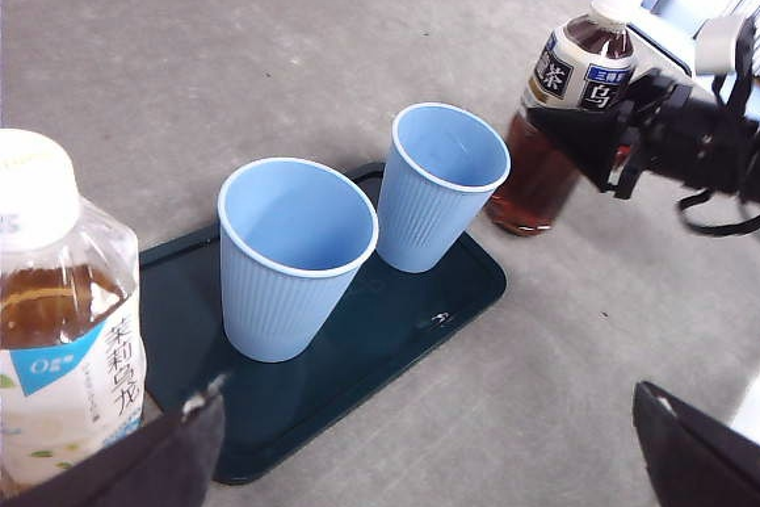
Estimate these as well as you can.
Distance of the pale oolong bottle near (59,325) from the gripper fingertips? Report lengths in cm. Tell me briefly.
Right now, the pale oolong bottle near (59,325) is 12.2 centimetres from the gripper tips.
